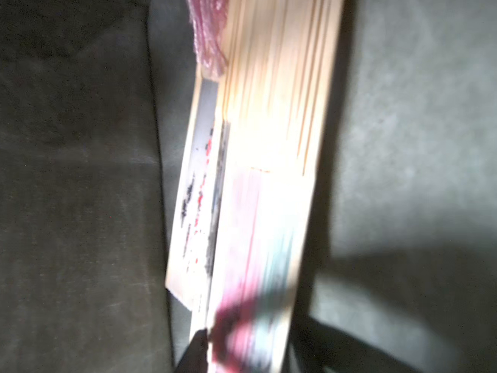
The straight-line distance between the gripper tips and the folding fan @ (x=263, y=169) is 6.1 centimeters.
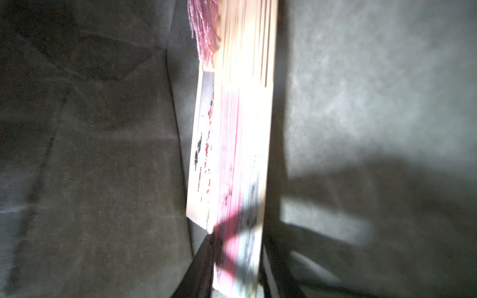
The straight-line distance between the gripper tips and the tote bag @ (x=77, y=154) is 12.0 centimeters.
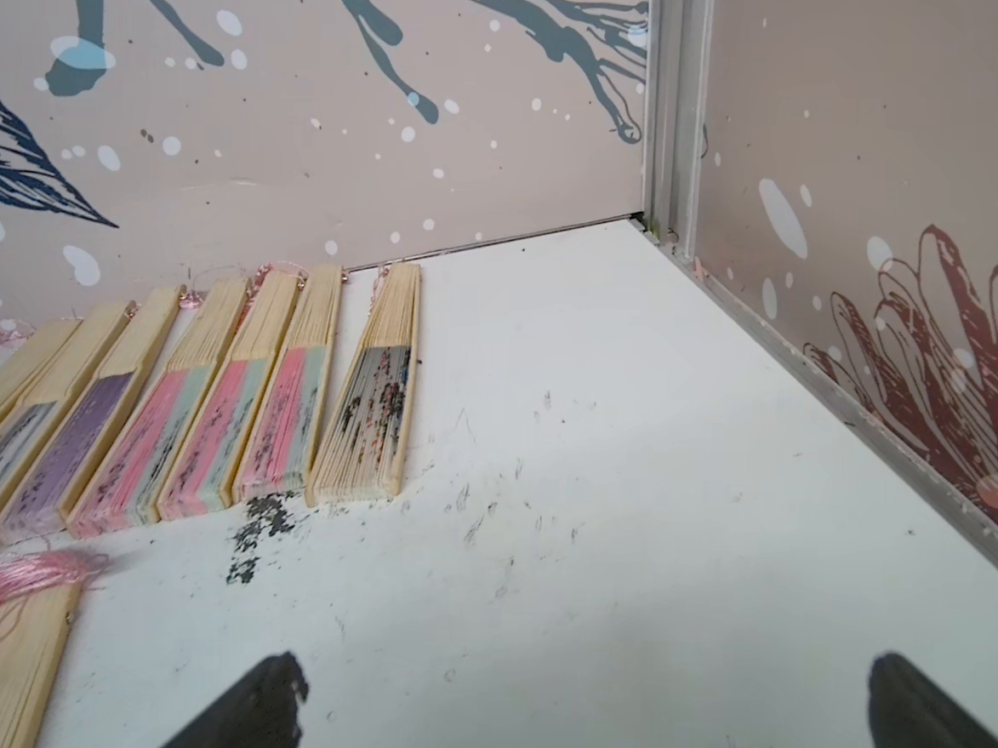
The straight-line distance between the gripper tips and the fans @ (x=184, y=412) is 29.7 centimeters.
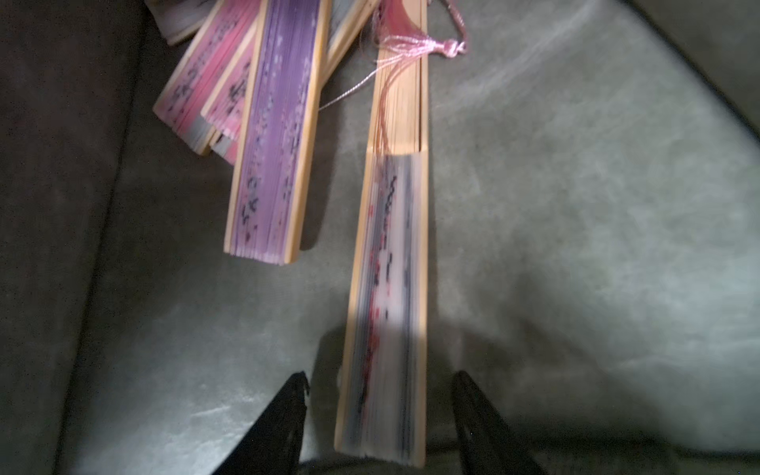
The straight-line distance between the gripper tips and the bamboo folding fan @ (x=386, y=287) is 3.3 centimeters.
